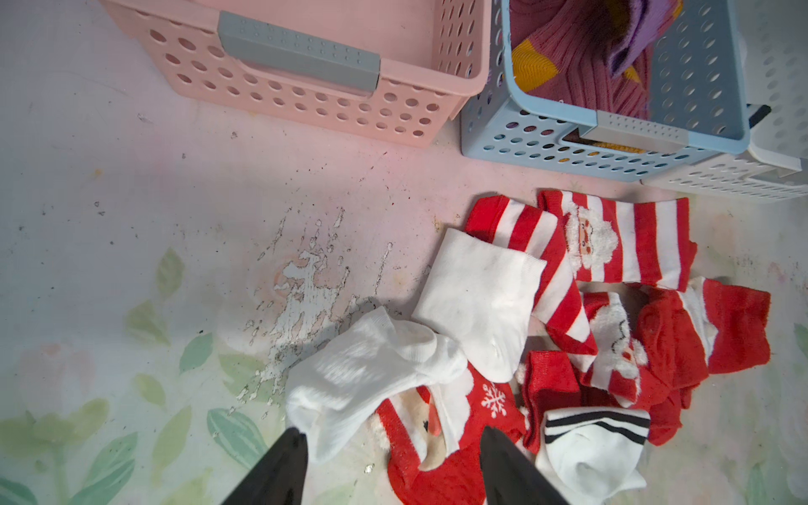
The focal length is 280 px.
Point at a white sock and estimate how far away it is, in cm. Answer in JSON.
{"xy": [388, 356], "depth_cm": 18.8}
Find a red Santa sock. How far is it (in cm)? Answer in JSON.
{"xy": [629, 243], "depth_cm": 26.8}
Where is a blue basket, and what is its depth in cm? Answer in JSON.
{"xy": [514, 127], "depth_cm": 20.4}
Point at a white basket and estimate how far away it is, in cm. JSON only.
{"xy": [722, 176], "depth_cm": 26.1}
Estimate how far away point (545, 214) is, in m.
0.235
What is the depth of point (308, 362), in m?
0.191
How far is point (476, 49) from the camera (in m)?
0.176
